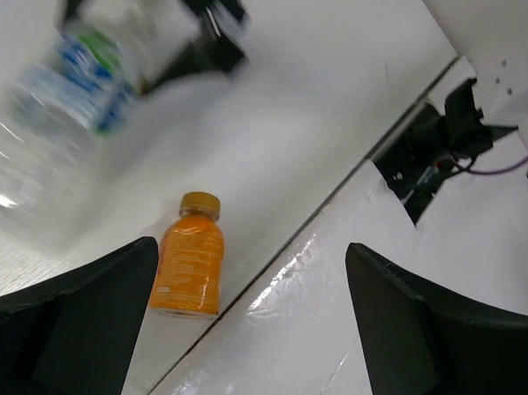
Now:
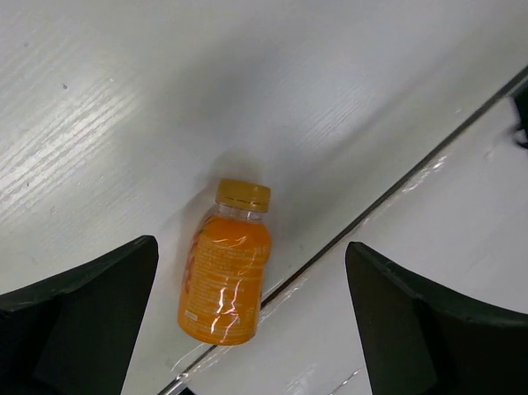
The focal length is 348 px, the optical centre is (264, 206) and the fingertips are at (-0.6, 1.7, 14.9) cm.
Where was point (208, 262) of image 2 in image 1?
[177, 243]
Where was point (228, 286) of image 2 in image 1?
[194, 258]
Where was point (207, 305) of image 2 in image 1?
[178, 276]
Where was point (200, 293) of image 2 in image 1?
[171, 268]
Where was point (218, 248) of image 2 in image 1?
[184, 234]
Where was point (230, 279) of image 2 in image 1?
[196, 253]
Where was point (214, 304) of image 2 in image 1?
[184, 274]
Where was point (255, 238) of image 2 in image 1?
[213, 227]
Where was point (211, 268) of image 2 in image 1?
[180, 247]
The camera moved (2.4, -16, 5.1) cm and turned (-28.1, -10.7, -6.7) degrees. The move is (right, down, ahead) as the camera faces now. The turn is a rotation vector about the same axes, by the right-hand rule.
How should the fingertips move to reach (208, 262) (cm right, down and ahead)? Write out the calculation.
Match in image 1: (177, 243)
Lens distortion: small
Without the rotation = (177, 243) rotated by (28.1, 10.7, 6.7) degrees = (247, 59)
Shift in y = 59 - 262 = -203 px
Pixels from centre = 59 - 206 = -147 px
Depth = (focal length · move down - pixels from centre · move ahead) / shift = (348 · (-16) - (-147) · 5.1) / (-203) = (-5568 - (-749.7)) / (-203) = -4818.3 / (-203) = 23.7 cm
Right of the camera = (x - centre x) · depth / focal length = (208 - 264) · 23.7 / 348 = -3.8 cm
Down from the camera = (y - centre y) · depth / focal length = (262 - 206) · 23.7 / 348 = 3.8 cm
From the fingertips = (right, down, depth) - fingertips = (-3.8, 3.8, 23.7) - (-0.6, 1.7, 14.9) = (-3.2, 2.1, 8.8) cm
Between the fingers? no
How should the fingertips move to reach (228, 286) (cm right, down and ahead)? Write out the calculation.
Match in image 1: (194, 258)
Lens distortion: small
Without the rotation = (194, 258) rotated by (28.1, 10.7, 6.7) degrees = (264, 78)
Shift in y = 78 - 286 = -208 px
Pixels from centre = 78 - 206 = -128 px
Depth = (focal length · move down - pixels from centre · move ahead) / shift = (348 · (-16) - (-128) · 5.1) / (-208) = (-5568 - (-652.8)) / (-208) = -4915.2 / (-208) = 23.6 cm
Right of the camera = (x - centre x) · depth / focal length = (228 - 264) · 23.6 / 348 = -2.4 cm
Down from the camera = (y - centre y) · depth / focal length = (286 - 206) · 23.6 / 348 = 5.4 cm
From the fingertips = (right, down, depth) - fingertips = (-2.4, 5.4, 23.6) - (-0.6, 1.7, 14.9) = (-1.8, 3.7, 8.7) cm
Between the fingers? no
